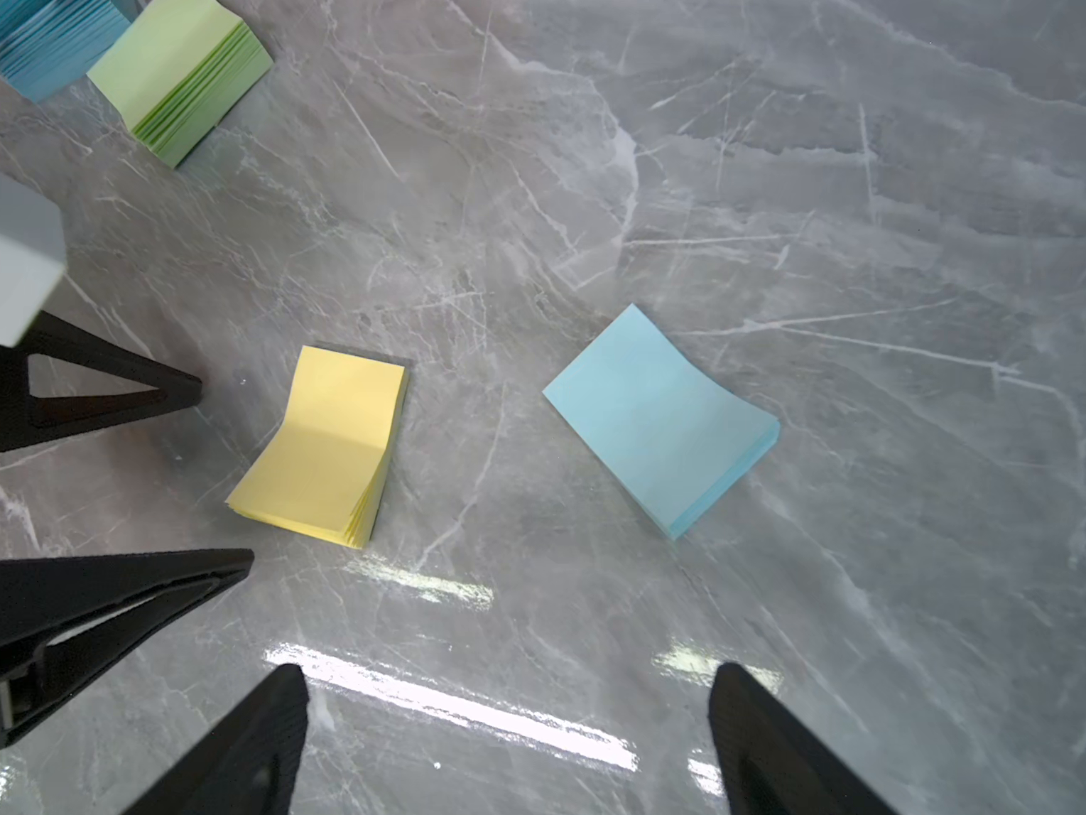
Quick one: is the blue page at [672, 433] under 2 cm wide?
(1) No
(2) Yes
(1) No
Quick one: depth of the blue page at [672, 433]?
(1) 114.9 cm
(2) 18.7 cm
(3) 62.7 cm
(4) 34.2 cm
(2) 18.7 cm
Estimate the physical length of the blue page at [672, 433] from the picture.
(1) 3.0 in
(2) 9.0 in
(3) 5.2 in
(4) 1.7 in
(1) 3.0 in
